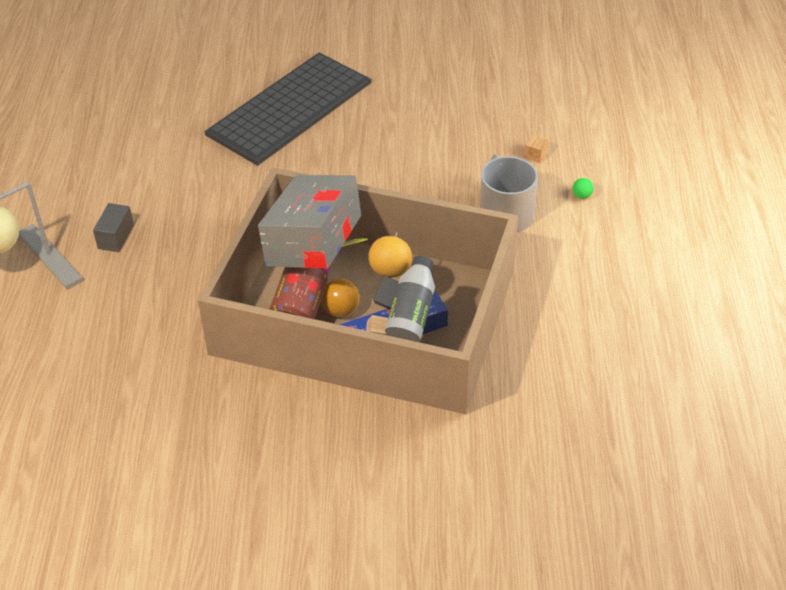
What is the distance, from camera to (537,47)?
2.41 metres

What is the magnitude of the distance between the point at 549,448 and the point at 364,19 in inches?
42.33

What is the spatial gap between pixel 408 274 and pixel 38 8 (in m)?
1.15

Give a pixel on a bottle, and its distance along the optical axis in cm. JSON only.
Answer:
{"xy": [412, 301], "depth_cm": 179.2}

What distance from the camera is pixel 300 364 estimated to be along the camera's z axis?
1.84 m

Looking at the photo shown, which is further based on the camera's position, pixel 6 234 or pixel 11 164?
pixel 11 164

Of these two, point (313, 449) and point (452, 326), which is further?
point (452, 326)

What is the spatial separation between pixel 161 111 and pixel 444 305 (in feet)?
2.37

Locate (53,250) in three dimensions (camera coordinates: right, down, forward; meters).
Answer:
(-0.547, -0.072, 2.032)

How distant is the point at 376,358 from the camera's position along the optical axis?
1779 mm

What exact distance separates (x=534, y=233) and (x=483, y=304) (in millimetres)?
310

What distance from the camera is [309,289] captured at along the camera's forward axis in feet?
6.11

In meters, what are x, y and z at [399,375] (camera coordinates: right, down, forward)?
(0.010, 0.114, 1.791)

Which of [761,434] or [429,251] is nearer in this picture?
[761,434]

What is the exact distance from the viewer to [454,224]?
1.95 metres

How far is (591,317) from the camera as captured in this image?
1935mm

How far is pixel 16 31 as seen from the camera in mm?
2466

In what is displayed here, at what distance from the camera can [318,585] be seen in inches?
63.94

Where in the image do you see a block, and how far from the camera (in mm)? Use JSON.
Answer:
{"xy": [113, 227], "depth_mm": 2020}
